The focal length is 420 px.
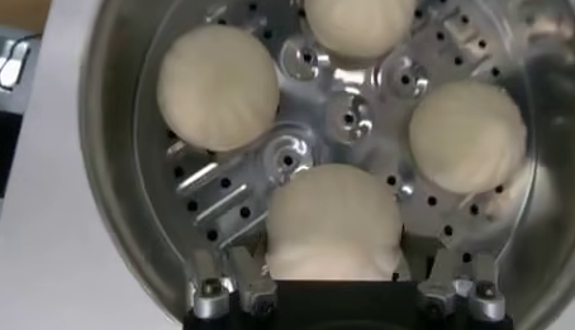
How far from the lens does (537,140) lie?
269 millimetres

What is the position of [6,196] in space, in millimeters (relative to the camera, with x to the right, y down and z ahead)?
(-264, 29, 410)

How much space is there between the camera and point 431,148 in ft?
0.84

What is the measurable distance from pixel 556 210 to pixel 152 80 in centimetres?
26.0

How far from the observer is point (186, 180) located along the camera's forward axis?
271mm

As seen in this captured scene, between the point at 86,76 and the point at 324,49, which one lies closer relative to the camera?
the point at 86,76

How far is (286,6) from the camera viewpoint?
0.29 meters

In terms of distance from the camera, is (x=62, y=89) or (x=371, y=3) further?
(x=62, y=89)

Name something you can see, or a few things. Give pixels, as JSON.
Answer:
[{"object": "held baozi", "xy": [333, 223]}]

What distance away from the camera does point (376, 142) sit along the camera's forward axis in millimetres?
281

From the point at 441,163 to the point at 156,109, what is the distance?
0.18m

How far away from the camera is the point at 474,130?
23.7 centimetres

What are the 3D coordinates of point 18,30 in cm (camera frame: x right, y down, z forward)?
(-59.6, -29.9, 94.1)

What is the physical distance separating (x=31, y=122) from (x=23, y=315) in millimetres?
180

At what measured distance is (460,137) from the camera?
0.24m

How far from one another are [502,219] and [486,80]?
10.0cm

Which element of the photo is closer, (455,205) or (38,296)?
(455,205)

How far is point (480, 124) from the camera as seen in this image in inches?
9.28
